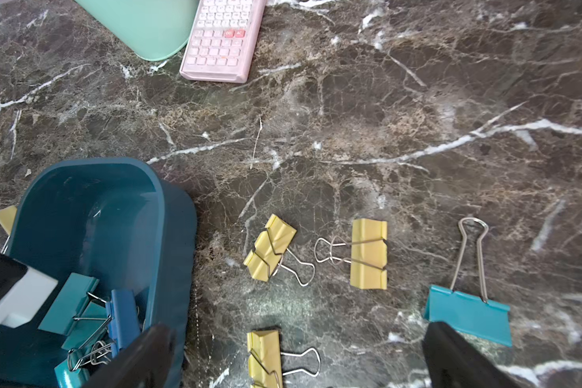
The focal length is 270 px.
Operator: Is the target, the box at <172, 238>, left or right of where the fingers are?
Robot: left
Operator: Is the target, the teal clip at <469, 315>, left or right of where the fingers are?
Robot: right
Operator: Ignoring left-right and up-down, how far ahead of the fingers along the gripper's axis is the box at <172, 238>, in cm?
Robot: 11 cm
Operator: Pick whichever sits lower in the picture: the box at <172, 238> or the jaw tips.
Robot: the jaw tips
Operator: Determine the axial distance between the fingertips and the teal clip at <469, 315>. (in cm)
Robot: 7 cm
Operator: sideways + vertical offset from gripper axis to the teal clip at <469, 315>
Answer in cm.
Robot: 12 cm right; 7 cm down
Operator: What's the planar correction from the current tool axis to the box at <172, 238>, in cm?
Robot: 10 cm left; 4 cm down
